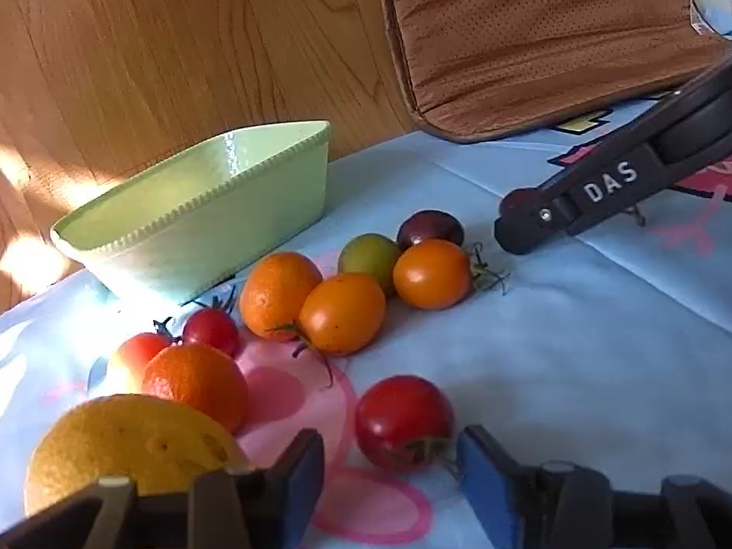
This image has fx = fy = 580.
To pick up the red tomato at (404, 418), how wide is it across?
I'd say 0.027 metres.
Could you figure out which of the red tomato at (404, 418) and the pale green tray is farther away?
The pale green tray is the farther one.
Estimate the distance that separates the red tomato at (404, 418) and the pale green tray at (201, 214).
~0.185 metres
